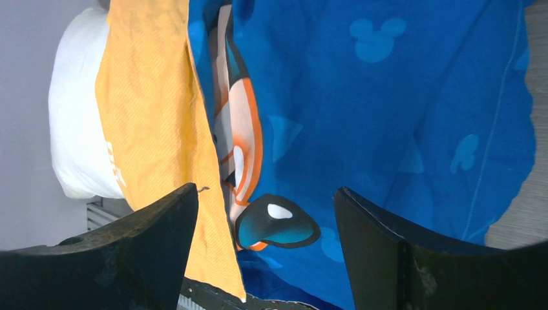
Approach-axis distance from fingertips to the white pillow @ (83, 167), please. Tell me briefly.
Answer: 6.6 inches in the pointing direction.
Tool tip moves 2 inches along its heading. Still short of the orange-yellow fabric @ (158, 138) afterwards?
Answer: Yes
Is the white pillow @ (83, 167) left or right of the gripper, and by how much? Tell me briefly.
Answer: 10.6 inches left or so.
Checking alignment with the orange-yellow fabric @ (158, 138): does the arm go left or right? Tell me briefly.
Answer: Left!
